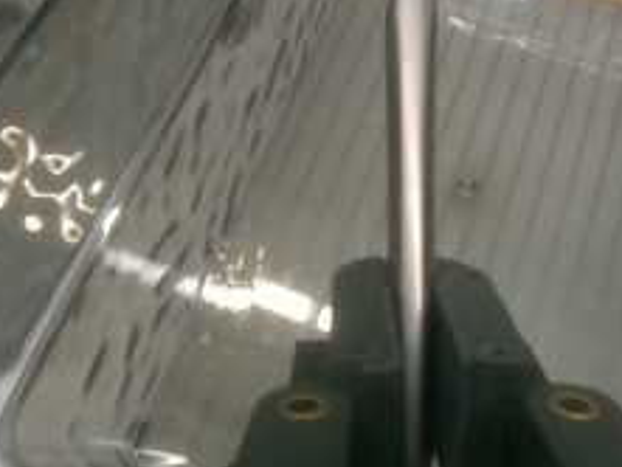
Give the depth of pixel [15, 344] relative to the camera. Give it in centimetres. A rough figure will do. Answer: 21
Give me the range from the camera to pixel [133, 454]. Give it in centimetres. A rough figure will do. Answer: 19
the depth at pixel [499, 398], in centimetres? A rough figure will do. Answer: 7
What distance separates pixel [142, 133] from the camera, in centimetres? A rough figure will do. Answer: 23
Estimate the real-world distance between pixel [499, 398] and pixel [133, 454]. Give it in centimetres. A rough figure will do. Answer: 15
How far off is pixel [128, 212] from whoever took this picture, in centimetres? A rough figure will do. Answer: 15
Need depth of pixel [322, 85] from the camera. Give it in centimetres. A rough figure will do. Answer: 24
